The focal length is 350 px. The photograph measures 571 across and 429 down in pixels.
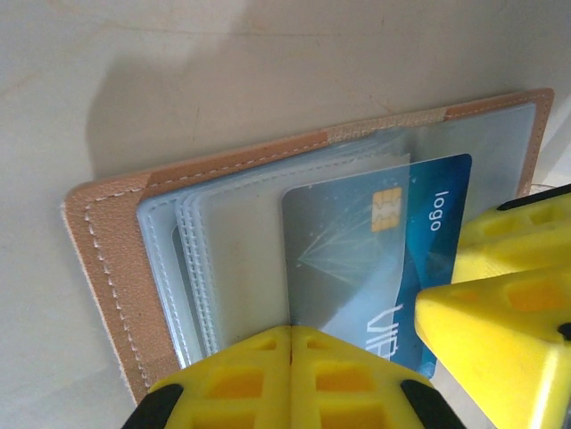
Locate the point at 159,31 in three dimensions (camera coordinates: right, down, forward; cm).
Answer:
(-2.3, -3.3, 6.3)

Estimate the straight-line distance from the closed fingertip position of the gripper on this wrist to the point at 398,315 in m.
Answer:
0.036

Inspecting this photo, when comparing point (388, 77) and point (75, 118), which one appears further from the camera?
point (388, 77)

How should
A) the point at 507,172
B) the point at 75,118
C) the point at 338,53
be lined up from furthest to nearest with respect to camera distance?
the point at 507,172 > the point at 338,53 > the point at 75,118

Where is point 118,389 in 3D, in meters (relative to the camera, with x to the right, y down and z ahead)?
(-0.041, 0.043, 0.085)

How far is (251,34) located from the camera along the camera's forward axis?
71 millimetres

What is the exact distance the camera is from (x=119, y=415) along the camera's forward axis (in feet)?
0.288

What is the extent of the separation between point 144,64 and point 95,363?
66mm

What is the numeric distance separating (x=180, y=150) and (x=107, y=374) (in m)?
0.055

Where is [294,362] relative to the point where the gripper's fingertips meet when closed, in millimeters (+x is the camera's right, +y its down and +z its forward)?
(0, -5, -22)

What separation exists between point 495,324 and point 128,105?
0.088 metres

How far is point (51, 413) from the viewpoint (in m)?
0.078

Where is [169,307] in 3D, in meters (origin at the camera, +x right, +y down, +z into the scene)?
(-0.025, 0.020, 0.076)

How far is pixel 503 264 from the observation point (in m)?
0.104

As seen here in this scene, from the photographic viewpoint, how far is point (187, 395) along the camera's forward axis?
60 mm

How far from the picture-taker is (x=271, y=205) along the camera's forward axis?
0.254ft

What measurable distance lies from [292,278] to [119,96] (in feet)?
0.178

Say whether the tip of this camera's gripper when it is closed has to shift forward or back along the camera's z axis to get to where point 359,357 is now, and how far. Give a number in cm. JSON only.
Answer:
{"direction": "back", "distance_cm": 2.1}

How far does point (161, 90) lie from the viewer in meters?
0.067

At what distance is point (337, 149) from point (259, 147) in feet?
0.066

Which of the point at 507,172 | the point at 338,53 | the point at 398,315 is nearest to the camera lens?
the point at 338,53

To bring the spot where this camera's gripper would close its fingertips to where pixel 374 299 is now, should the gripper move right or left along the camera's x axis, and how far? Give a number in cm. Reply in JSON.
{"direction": "right", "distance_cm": 2.4}

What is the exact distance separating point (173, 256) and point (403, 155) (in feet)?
0.215

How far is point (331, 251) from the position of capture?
0.089 meters

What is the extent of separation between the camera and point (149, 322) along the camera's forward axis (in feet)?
0.249

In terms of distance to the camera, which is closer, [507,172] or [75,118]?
[75,118]
